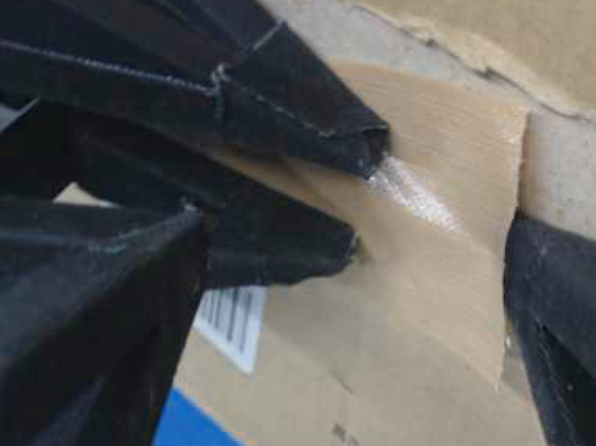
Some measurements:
**Question:** Which one is farther, camera-wise: the small tan-brown paper tape strip seen at <445, 224> or the spot at pixel <211, 354>? Answer in a sentence.
**Answer:** In terms of distance to the camera, between the small tan-brown paper tape strip seen at <445, 224> and the spot at pixel <211, 354> the larger belongs to the spot at pixel <211, 354>.

**Question:** which is deeper the spot at pixel <44, 41> or the spot at pixel <338, 237>
Answer in a sentence.
**Answer:** Out of the spot at pixel <44, 41> and the spot at pixel <338, 237>, the one further from the camera is the spot at pixel <338, 237>.

**Question:** Can you tell how far the spot at pixel <204, 363> is from the camera? Use a full sentence.
**Answer:** The distance from the camera to the spot at pixel <204, 363> comes out to 20.1cm.

**Question:** I'm wondering how far the small tan-brown paper tape strip seen at <445, 224> is from the spot at pixel <487, 165>. Answer in a sentence.
**Answer:** The actual distance between the spot at pixel <487, 165> and the small tan-brown paper tape strip seen at <445, 224> is close to 1.4cm.

